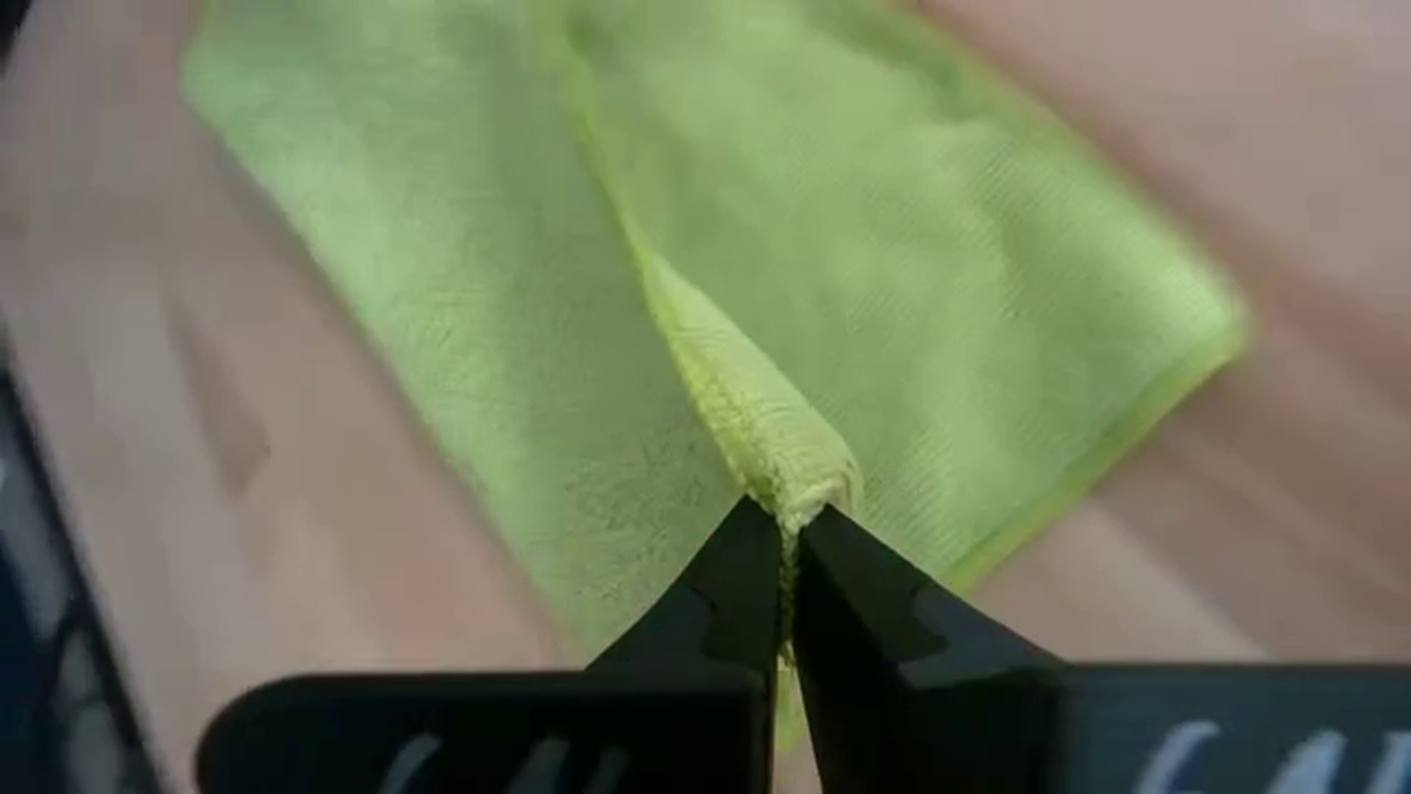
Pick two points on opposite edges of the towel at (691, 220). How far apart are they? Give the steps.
True span ≈ 17.8 cm
Endpoints: (417, 412), (951, 40)
Span in the image = sqrt((951 - 417)^2 + (412 - 40)^2) = 651 px
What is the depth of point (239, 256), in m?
0.277
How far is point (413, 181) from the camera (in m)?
0.230
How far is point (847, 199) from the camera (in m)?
0.164
